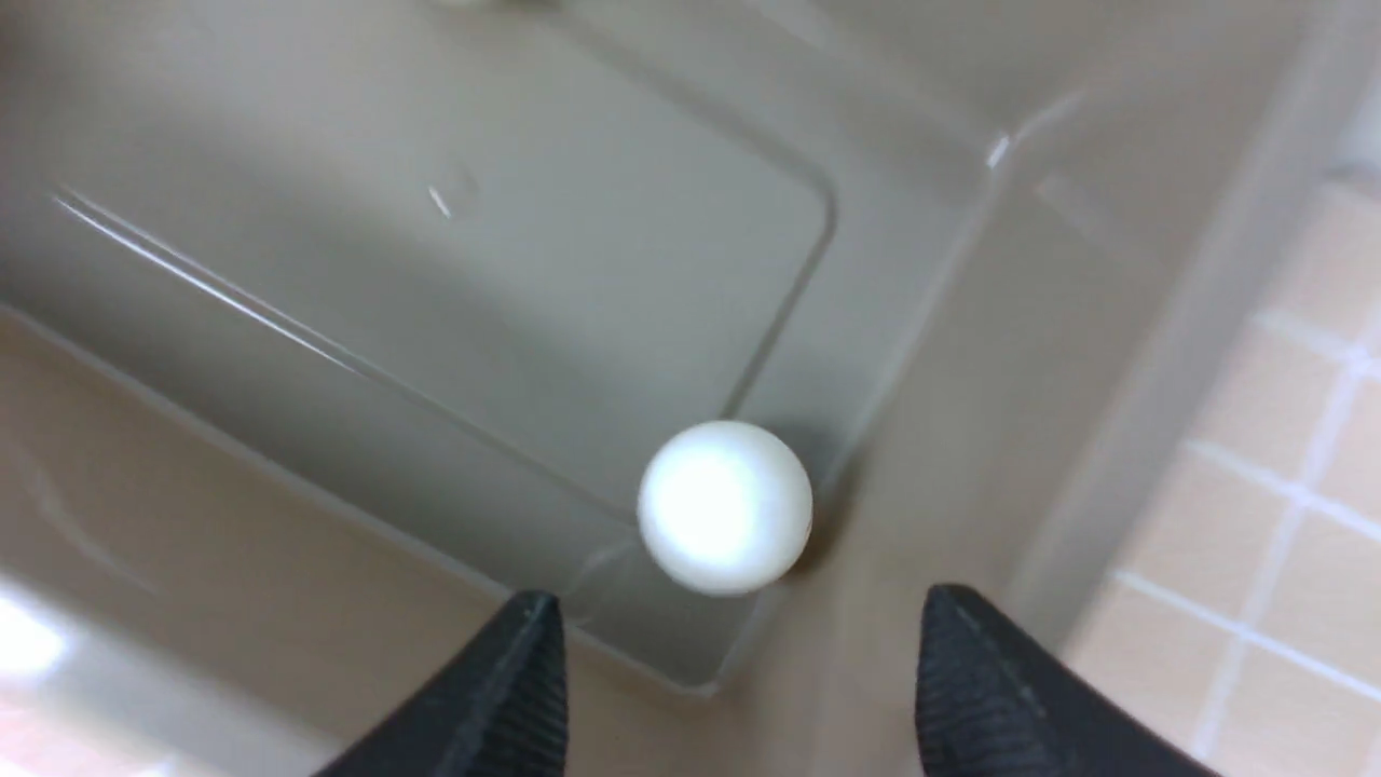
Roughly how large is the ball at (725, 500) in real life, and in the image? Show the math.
Physical size ~ 3.9 cm
Opposite edges: (725, 421), (725, 595)
Apparent size = 595 - 421 = 174 px
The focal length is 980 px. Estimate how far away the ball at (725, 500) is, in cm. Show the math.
Depth = focal length * physical size / apparent size = 980 * 3.9 / 174 = 22.0 cm
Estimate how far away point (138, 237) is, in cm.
23.7
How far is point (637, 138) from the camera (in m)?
0.247
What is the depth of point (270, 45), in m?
0.240
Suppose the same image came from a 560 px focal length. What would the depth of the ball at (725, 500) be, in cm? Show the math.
Depth = focal length * physical size / apparent size = 560 * 3.9 / 174 = 12.6 cm
